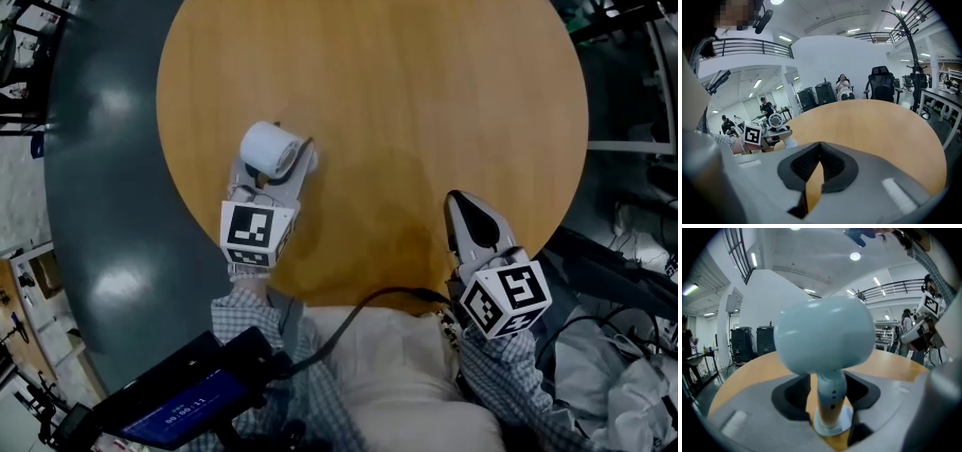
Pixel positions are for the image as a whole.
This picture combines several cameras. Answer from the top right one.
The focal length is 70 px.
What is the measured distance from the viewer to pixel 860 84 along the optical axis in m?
2.036

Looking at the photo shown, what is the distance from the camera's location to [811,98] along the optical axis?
2365mm

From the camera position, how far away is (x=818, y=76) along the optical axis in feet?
7.974

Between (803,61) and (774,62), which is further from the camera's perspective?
(803,61)

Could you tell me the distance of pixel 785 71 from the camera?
214.1 cm

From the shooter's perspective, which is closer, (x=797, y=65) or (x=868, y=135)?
(x=868, y=135)

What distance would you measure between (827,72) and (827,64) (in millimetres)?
311

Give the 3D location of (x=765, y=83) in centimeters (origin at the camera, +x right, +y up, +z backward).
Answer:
(-332.4, 163.6, -307.5)

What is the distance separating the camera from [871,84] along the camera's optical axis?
106.4 centimetres

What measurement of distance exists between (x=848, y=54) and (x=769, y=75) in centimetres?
355.8

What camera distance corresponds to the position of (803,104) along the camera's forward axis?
244.5 centimetres

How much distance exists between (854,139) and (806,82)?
294.7 centimetres

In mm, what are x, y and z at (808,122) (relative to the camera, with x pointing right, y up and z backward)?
(-92, -85, -477)

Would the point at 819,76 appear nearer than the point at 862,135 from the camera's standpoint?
No

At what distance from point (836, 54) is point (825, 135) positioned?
2662 mm

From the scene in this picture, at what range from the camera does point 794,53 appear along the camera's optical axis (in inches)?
91.37

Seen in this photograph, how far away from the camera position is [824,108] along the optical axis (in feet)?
2.116
